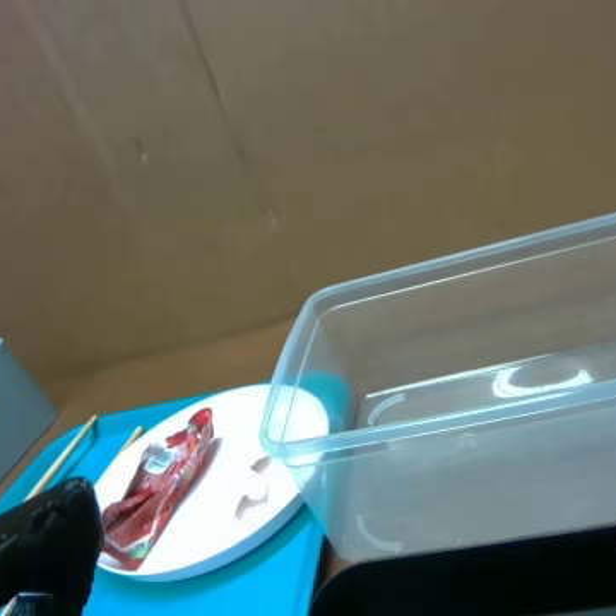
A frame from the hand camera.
Query: If the two vertical halves of the frame changed places, would the red wrapper be found to the left of the centre line?
Result: no
Query: If someone slid the red wrapper farther out on the gripper's same side, would it move left or right as seen by the camera?
Result: left
Query: Which way should the camera pan to push the black tray @ <556, 574> further from the centre of the view, left or right?
Result: left
Query: Swinging the camera right or left: which one points it more at the black tray @ <556, 574>?
Result: right
